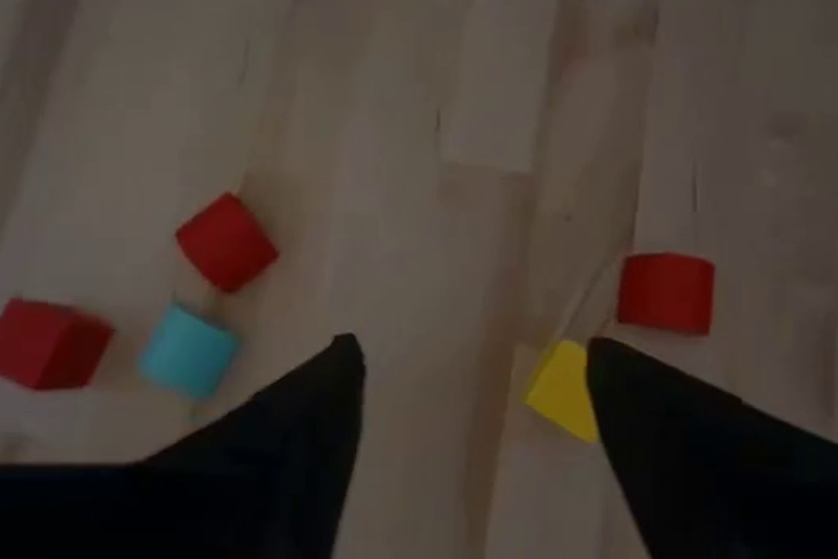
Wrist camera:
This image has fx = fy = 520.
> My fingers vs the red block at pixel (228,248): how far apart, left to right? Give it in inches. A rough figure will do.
left by 4 in
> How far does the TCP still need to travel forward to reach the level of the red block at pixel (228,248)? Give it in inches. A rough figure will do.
roughly 5 in
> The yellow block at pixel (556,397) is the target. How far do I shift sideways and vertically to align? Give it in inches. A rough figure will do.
right by 1 in and down by 2 in
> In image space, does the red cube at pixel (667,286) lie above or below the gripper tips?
above
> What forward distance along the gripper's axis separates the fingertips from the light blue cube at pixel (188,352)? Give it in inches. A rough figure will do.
roughly 4 in
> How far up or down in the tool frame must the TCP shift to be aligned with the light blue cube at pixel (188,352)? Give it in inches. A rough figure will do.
down by 2 in
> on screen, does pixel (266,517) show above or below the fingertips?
below
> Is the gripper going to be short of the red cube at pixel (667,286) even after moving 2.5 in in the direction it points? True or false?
true
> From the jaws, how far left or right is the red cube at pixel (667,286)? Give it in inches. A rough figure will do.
right by 3 in
